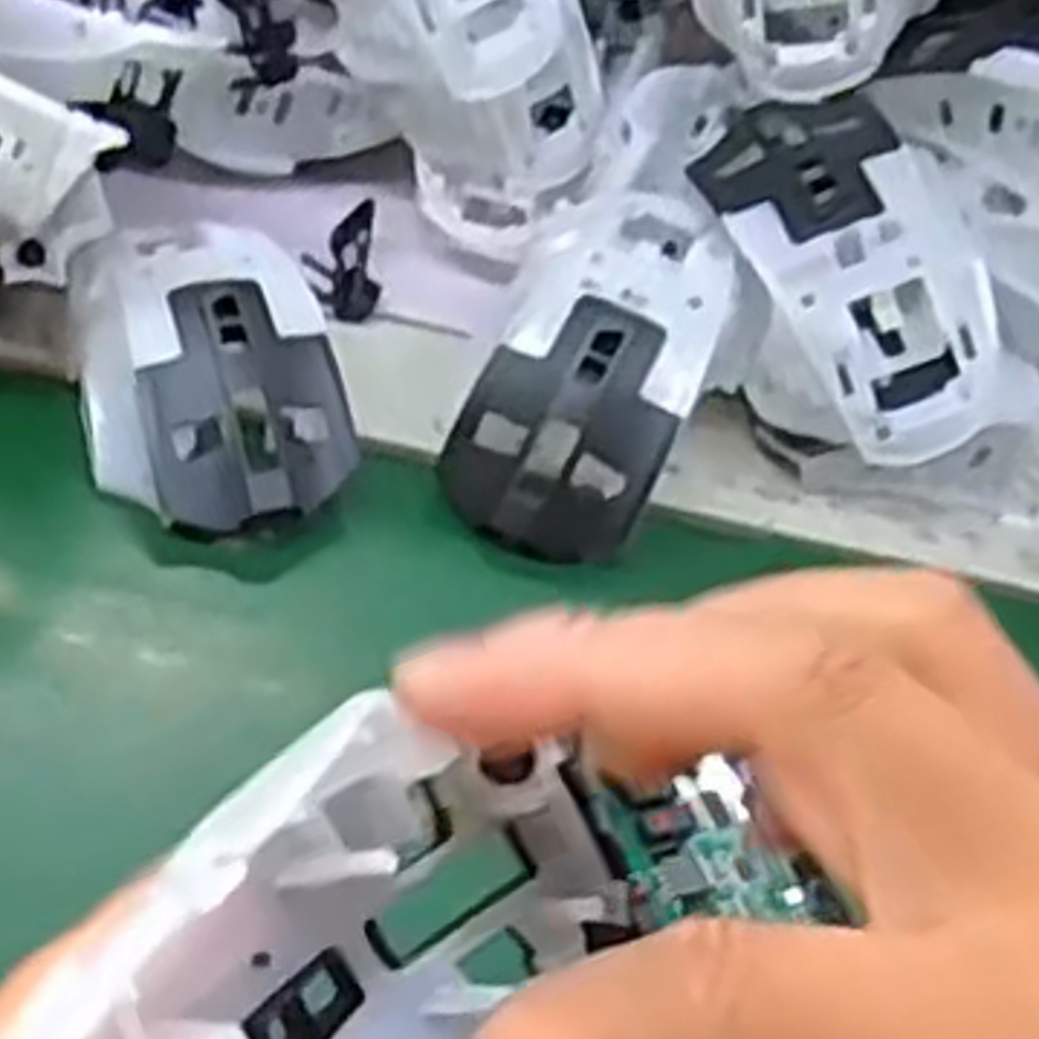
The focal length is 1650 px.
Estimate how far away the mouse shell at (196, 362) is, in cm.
42.5
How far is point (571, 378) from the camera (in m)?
0.42
